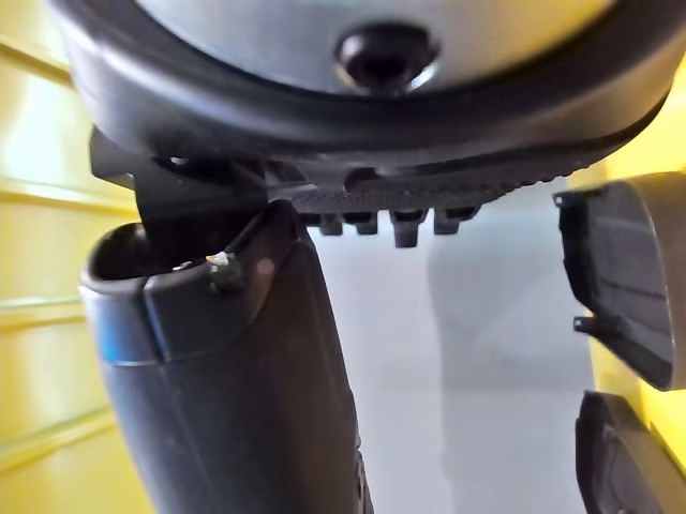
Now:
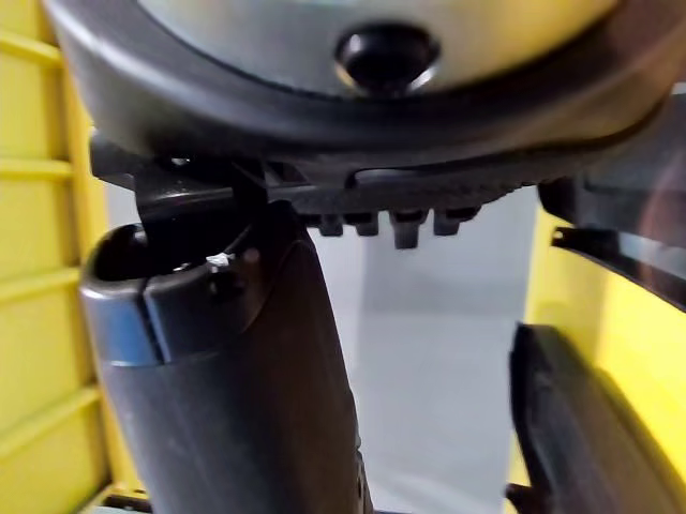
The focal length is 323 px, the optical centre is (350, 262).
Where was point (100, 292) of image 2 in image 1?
on the gripper
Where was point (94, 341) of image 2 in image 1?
on the gripper
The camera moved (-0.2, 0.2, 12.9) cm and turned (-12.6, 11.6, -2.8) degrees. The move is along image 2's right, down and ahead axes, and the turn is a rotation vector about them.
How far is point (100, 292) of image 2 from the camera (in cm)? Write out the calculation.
In image 1: it moves with the camera, so can't triangulate
Depth by eye ≈ 6.1 cm
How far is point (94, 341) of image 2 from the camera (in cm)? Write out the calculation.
In image 1: it moves with the camera, so can't triangulate
Depth by eye ≈ 6.0 cm
